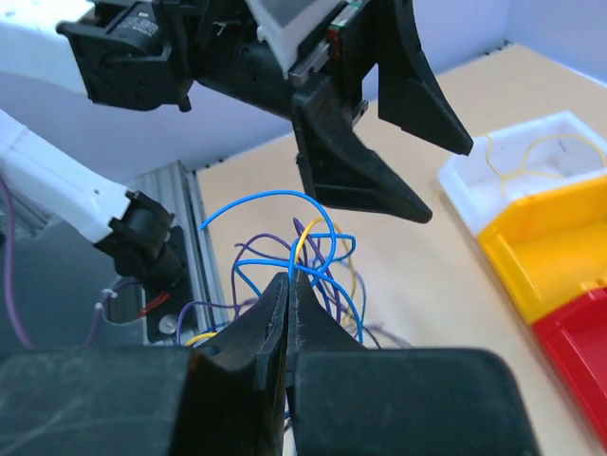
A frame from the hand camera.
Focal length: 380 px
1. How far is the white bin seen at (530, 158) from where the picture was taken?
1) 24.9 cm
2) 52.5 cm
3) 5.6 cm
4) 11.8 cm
2
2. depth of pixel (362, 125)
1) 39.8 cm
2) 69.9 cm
2
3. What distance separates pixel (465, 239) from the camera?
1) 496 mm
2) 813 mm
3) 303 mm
1
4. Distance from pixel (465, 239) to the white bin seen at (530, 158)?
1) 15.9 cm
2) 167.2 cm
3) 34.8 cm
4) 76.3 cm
1
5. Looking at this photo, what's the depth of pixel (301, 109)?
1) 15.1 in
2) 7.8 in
2
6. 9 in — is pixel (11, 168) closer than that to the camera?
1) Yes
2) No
2
